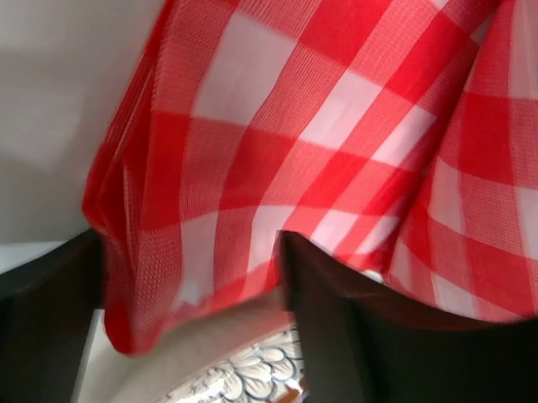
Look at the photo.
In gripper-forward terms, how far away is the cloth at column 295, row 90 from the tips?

1.3 inches

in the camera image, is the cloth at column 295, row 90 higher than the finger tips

yes

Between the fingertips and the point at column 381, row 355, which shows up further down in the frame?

the point at column 381, row 355

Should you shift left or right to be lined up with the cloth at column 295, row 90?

right

